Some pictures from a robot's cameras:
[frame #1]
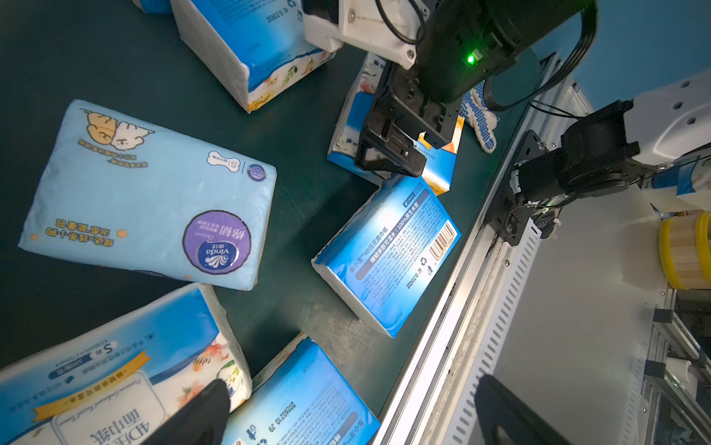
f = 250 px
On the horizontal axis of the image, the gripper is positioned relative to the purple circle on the right.
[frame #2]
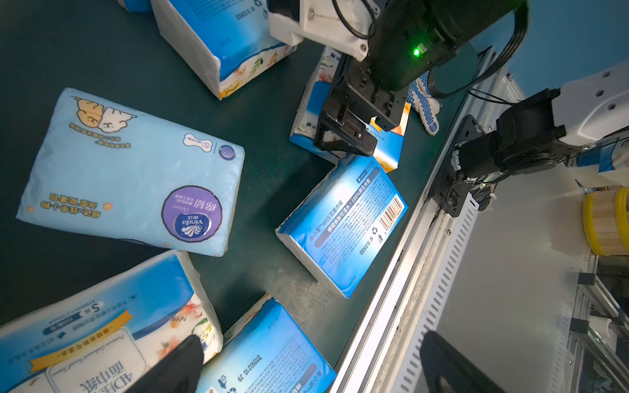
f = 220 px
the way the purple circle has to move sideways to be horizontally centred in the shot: right.
